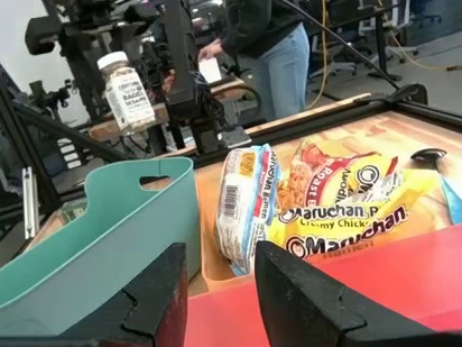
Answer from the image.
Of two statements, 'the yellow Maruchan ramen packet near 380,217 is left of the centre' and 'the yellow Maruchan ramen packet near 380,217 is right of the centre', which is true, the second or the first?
the second
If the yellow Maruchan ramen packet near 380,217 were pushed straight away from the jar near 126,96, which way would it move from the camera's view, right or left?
right
